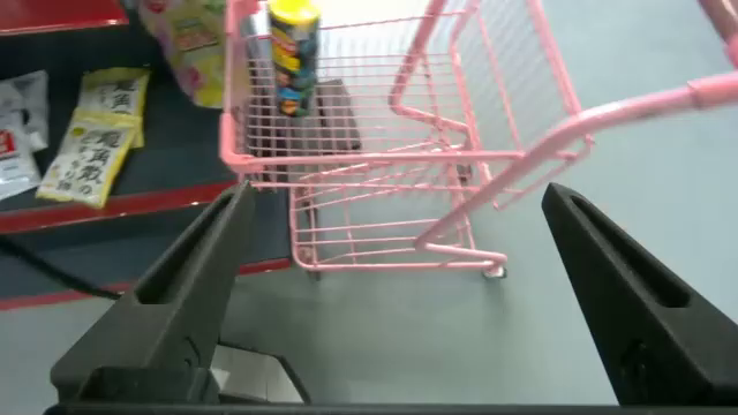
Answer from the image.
> Guess how far point [121, 163] is from the lens. Use centimeters. Leave out the unit.
70.3
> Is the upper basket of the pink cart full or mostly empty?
Mostly empty
> Say how far point [97, 294] is from the can at [294, 52]. Use centimeters. Leave out the unit.
94.3
> Not the pixel distance, the real one: how far is point [121, 163] from point [422, 374] in centimeters? Leave out the unit.
90.6
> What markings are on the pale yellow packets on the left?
They have large dark East Asian characters printed on them.
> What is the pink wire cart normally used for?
It is normally used for carrying items while shopping.
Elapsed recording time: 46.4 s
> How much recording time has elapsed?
The elapsed recording time is 46.4 seconds.
> What distance is the can at [294, 52] from the camera at in centimeters? Leave out the unit.
51.5
